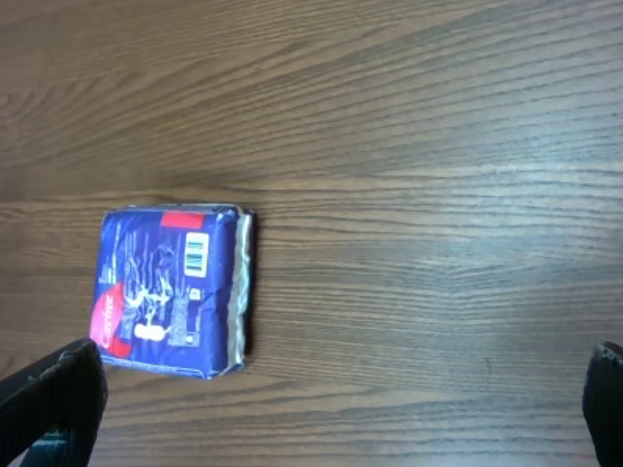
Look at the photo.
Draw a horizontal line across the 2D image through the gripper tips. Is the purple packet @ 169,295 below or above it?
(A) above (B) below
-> A
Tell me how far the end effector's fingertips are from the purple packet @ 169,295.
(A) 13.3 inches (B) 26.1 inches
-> A
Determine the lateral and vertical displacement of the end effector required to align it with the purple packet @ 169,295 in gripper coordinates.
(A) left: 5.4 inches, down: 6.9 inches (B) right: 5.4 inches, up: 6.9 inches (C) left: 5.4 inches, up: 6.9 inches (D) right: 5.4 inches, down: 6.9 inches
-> A
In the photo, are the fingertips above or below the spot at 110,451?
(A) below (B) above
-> B
